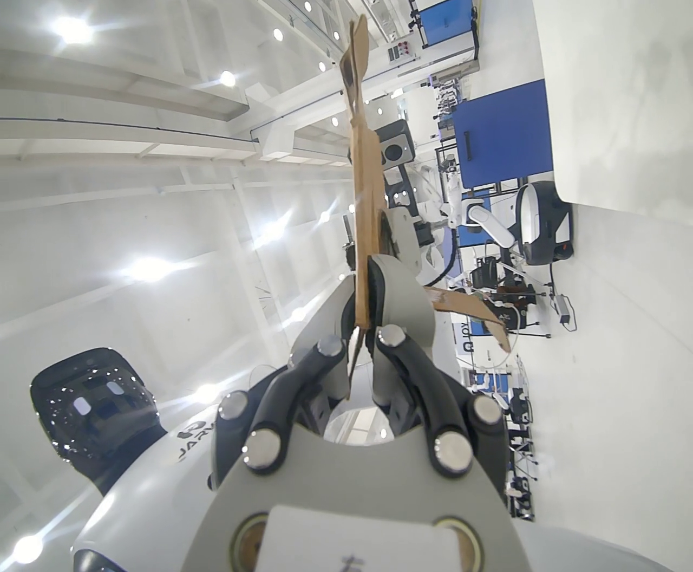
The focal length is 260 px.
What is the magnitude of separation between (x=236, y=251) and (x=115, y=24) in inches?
140.04

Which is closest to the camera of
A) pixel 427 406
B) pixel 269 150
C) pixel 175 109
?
pixel 427 406

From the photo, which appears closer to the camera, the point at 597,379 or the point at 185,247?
the point at 597,379

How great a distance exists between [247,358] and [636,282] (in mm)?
5342

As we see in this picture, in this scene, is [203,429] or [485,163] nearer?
[203,429]

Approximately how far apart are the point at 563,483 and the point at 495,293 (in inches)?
94.39

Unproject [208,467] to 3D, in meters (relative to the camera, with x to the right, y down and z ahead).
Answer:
(-0.164, 0.219, 0.278)

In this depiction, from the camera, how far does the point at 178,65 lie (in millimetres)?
3657

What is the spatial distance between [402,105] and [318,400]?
25.450 ft

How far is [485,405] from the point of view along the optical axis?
0.07 meters

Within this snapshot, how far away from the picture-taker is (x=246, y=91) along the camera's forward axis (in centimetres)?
466.8

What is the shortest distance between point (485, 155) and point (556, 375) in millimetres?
2871

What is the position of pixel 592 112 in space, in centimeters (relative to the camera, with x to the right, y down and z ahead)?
(33.7, -22.7, 34.6)

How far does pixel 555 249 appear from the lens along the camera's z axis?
7.085ft

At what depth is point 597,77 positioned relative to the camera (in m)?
0.32

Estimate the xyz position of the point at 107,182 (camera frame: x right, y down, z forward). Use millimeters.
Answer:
(-3392, -1243, 3333)

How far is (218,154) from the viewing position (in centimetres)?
456.4

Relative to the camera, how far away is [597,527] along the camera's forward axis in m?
1.91

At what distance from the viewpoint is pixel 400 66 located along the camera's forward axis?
544.5 centimetres

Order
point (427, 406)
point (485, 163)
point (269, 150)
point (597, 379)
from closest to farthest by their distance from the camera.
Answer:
point (427, 406) → point (485, 163) → point (597, 379) → point (269, 150)

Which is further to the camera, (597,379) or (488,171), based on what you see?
(597,379)

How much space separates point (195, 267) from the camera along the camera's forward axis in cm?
433.3

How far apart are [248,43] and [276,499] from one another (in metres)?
6.54
